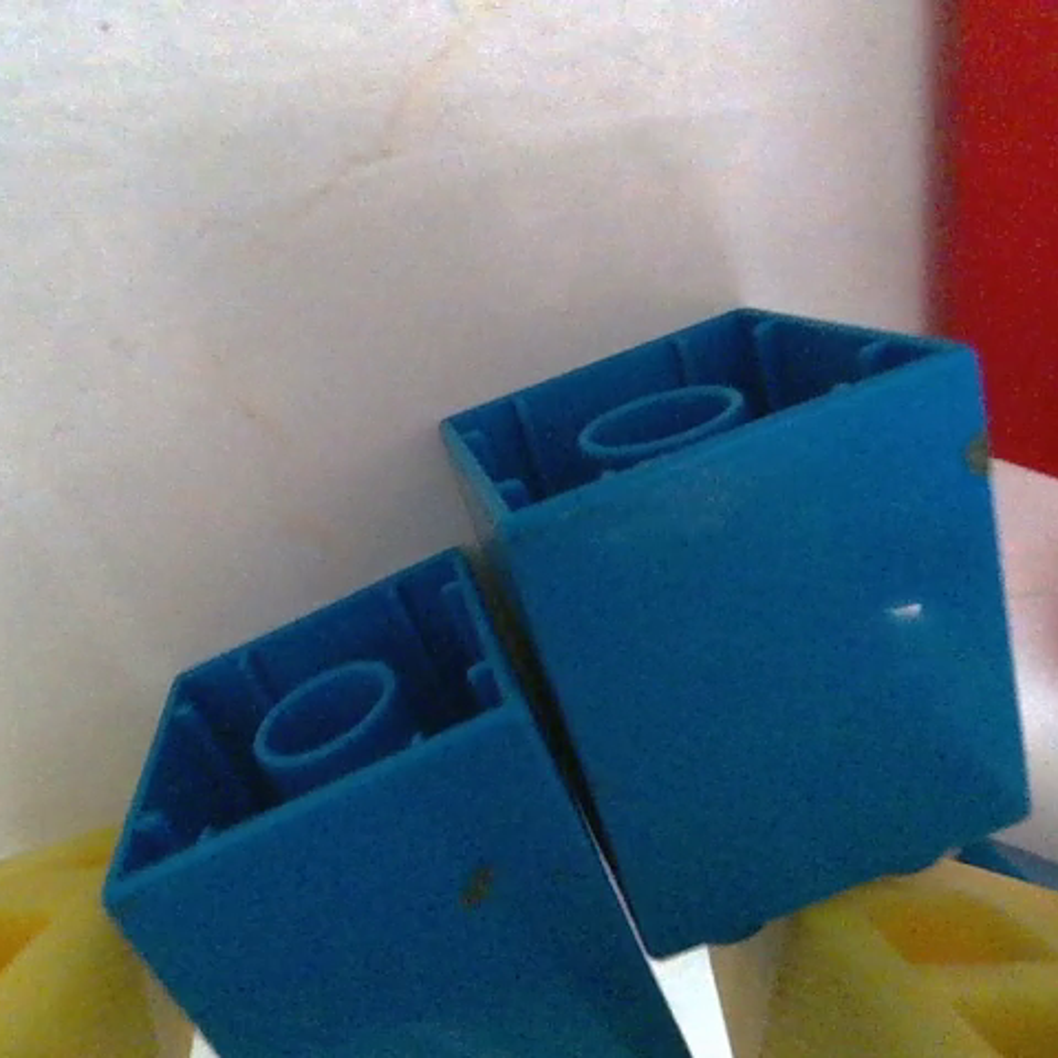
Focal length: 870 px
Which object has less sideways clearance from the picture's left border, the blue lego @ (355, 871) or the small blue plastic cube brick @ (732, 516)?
the blue lego
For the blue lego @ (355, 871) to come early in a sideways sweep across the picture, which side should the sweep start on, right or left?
left
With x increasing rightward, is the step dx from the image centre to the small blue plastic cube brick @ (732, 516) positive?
yes
